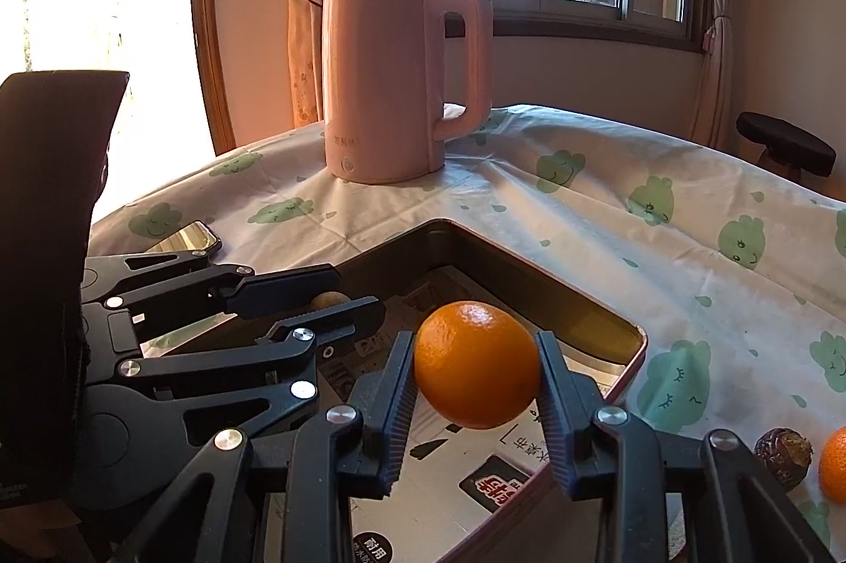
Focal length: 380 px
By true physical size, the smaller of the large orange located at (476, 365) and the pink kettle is the large orange.
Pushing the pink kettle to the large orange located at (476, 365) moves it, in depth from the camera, closer
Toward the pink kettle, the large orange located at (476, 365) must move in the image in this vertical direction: up.
